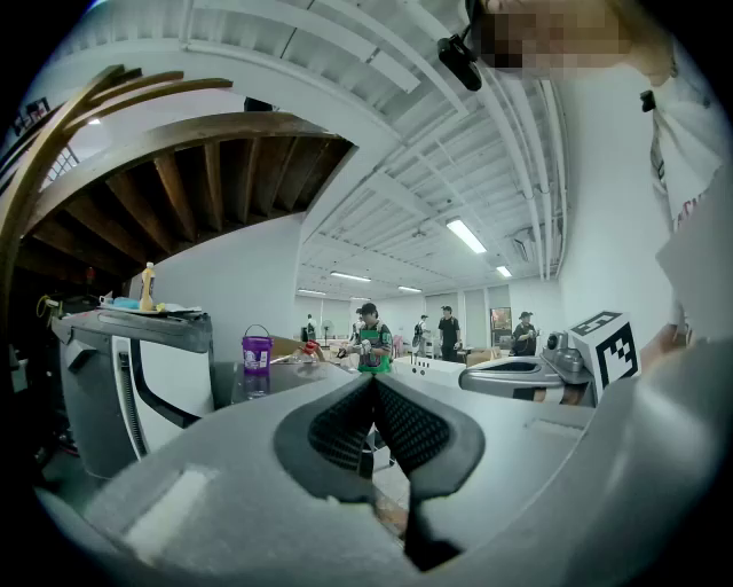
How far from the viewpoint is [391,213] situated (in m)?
2.28

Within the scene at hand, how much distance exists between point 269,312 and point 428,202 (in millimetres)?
2330

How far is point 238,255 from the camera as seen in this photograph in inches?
61.87

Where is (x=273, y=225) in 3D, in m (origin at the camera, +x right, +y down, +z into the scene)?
(-1.119, -0.762, 1.824)

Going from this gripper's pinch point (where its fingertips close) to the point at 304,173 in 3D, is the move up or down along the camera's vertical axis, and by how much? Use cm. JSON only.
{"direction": "up", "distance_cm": 109.2}

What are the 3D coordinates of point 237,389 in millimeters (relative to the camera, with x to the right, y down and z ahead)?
(-503, 384, 520)

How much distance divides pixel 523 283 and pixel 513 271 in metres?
0.73

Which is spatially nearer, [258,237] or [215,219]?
[215,219]

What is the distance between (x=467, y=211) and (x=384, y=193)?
1231 mm

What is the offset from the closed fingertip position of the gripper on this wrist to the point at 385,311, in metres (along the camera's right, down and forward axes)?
(0.650, 0.762, 6.400)

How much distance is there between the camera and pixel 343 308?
6.04 m

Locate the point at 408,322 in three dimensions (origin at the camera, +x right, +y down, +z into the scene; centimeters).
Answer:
(140.4, 115.1, 589.2)

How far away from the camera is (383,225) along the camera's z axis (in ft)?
8.49

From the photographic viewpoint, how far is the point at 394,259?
12.785 feet

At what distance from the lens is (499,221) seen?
210.3 centimetres

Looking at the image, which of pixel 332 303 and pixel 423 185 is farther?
pixel 332 303

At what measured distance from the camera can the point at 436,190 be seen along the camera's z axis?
5.835 ft

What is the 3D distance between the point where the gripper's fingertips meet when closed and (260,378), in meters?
0.85

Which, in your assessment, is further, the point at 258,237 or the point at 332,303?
the point at 332,303

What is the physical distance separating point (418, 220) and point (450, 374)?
2453 mm

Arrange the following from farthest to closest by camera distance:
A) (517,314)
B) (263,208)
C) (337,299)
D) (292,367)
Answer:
(337,299)
(517,314)
(263,208)
(292,367)

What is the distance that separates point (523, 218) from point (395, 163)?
2.16m

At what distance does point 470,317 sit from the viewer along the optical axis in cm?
502.2

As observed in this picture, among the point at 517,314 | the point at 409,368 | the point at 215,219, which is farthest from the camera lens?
the point at 517,314

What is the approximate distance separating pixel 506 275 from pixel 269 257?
5175 millimetres

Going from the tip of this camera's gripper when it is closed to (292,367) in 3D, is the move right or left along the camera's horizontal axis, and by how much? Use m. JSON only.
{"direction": "left", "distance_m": 0.460}

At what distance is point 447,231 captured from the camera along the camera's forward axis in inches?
87.55
